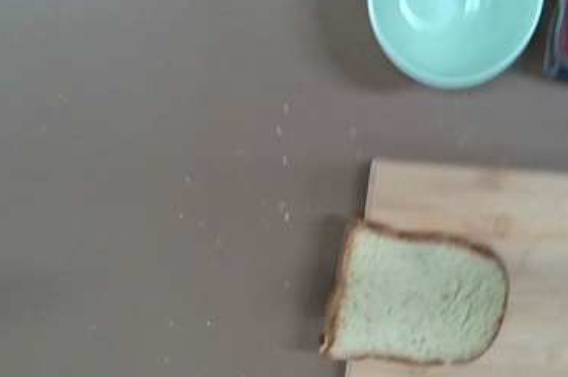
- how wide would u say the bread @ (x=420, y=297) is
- 13.9 centimeters
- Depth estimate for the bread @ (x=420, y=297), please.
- 46.7 centimeters
